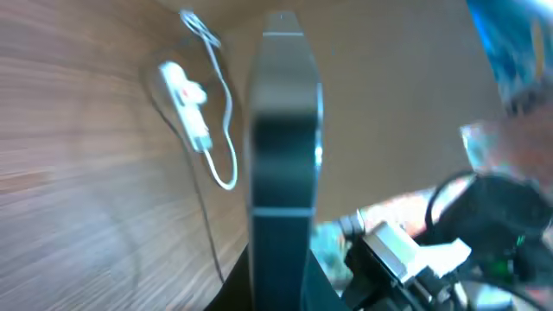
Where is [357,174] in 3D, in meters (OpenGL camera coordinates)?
(0.280, -0.066, -0.980)

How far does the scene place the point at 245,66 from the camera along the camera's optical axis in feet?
3.373

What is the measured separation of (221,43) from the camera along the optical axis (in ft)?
3.388

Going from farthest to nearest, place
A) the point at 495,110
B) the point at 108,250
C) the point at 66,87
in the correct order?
1. the point at 495,110
2. the point at 66,87
3. the point at 108,250

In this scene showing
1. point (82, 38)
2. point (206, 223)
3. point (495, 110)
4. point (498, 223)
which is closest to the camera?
point (498, 223)

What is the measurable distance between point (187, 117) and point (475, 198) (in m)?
0.547

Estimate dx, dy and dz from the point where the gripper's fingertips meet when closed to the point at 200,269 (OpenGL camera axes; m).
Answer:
(-0.140, -0.175, -0.415)

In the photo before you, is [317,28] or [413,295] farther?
[317,28]

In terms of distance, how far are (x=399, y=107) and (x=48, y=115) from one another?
90.8cm

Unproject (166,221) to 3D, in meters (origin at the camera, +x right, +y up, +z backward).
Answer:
(-0.187, -0.111, -0.472)

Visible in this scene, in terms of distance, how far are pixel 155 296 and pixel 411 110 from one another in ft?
2.886

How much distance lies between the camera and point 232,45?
3.375 feet

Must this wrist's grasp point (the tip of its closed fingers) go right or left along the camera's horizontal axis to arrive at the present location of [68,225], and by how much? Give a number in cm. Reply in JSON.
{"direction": "left", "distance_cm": 24.1}

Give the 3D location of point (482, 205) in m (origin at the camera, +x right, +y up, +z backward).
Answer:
(0.166, -0.040, -0.224)

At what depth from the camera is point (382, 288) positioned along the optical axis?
0.742 ft

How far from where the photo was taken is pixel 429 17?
872 millimetres

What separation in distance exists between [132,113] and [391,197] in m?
0.838

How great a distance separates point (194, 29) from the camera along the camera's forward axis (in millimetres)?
859

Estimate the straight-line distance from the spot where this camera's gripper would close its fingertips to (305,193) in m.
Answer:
0.054

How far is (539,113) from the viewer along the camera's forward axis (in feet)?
6.863

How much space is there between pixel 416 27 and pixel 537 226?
2.793 feet

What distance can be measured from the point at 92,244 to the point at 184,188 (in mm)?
221

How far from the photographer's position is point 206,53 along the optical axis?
35.17 inches

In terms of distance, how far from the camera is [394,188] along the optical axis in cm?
96.2

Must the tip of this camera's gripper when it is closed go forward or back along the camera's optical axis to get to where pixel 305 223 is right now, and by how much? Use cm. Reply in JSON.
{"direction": "back", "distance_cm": 4.4}

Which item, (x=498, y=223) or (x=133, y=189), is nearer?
(x=498, y=223)

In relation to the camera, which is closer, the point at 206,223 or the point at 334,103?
the point at 206,223
